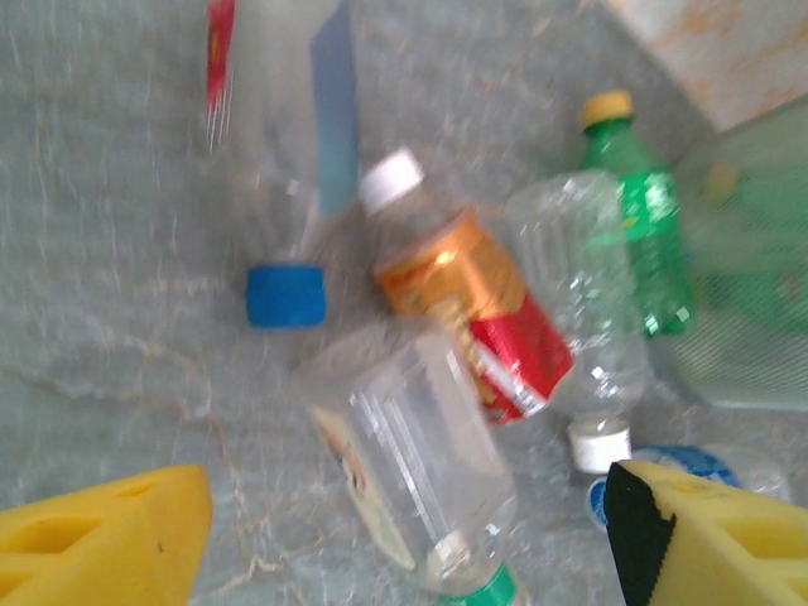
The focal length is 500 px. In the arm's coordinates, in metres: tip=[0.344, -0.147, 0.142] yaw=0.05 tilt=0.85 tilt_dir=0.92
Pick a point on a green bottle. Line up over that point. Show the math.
Green bottle: pixel (663, 293)
Spot straight below the gripper: (217, 435)
Error right in the picture ≈ 0.244 m
Error up in the picture ≈ 0.071 m
Picture right, in the arm's axes = (cos(yaw), sin(yaw)) = (cos(0.05), sin(0.05)) = (0.999, 0.050)
Picture up, in the arm's axes = (-sin(yaw), cos(yaw)) = (-0.050, 0.999)
Move = error right × picture right + error up × picture up = 0.244 × (0.999, 0.050) + 0.071 × (-0.050, 0.999) = (0.240, 0.083) m
Goal = tip + move = (0.344, -0.147) + (0.240, 0.083) = (0.584, -0.064) m
Distance to move = √(0.240² + 0.083²) = 0.254 m
Lined up already (within 0.02 m)? 0.254 ≥ 0.02, so no
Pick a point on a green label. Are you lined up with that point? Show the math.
Green label: pixel (649, 192)
Spot straight below the gripper: (217, 435)
Error right in the picture ≈ 0.229 m
Error up in the picture ≈ 0.131 m
Picture right, in the arm's axes = (cos(yaw), sin(yaw)) = (cos(0.05), sin(0.05)) = (0.999, 0.050)
Picture up, in the arm's axes = (-sin(yaw), cos(yaw)) = (-0.050, 0.999)
Move = error right × picture right + error up × picture up = 0.229 × (0.999, 0.050) + 0.131 × (-0.050, 0.999) = (0.222, 0.142) m
Goal = tip + move = (0.344, -0.147) + (0.222, 0.142) = (0.566, -0.005) m
Distance to move = √(0.222² + 0.142²) = 0.264 m
Lined up (within 0.02 m)? 0.264 ≥ 0.02, so no
